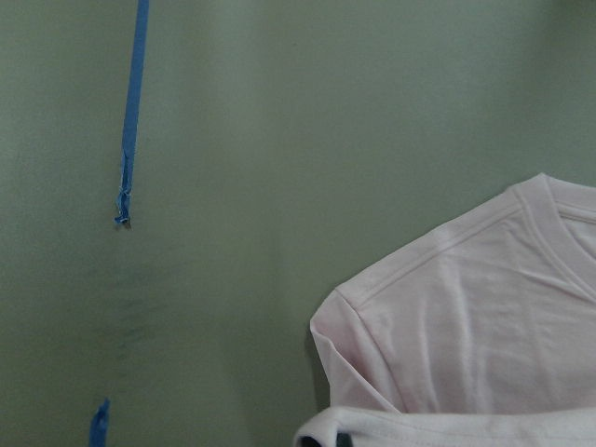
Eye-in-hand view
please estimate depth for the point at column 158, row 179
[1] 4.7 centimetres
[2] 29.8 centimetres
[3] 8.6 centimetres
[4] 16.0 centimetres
[2] 29.8 centimetres
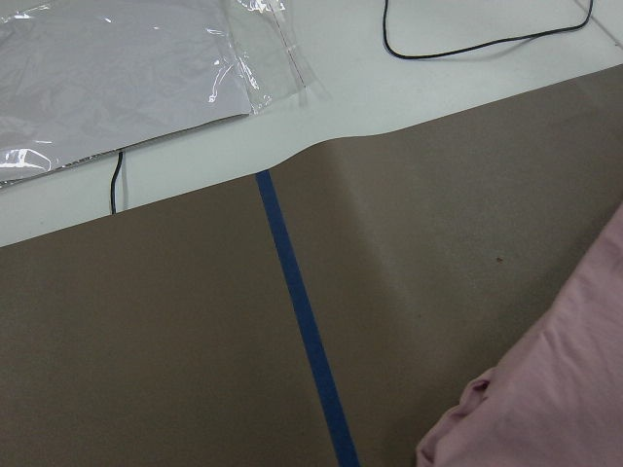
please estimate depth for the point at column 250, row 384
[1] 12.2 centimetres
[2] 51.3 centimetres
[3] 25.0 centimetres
[3] 25.0 centimetres
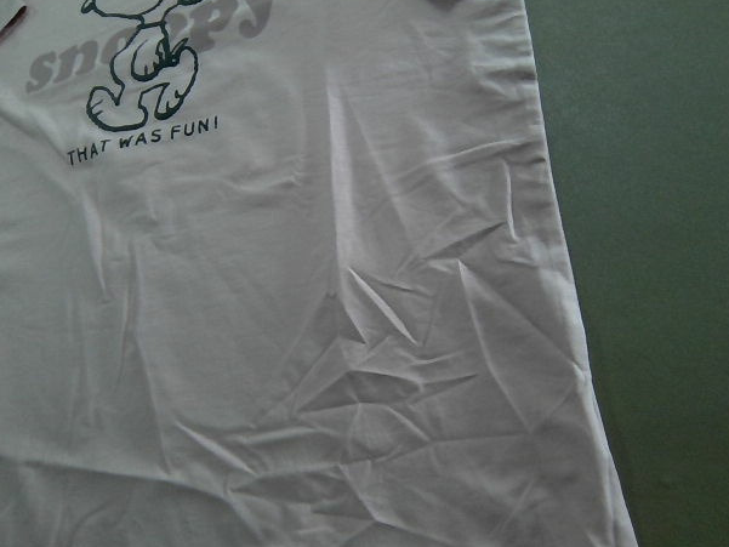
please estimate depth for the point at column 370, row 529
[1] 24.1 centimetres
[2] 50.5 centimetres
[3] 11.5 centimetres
[1] 24.1 centimetres
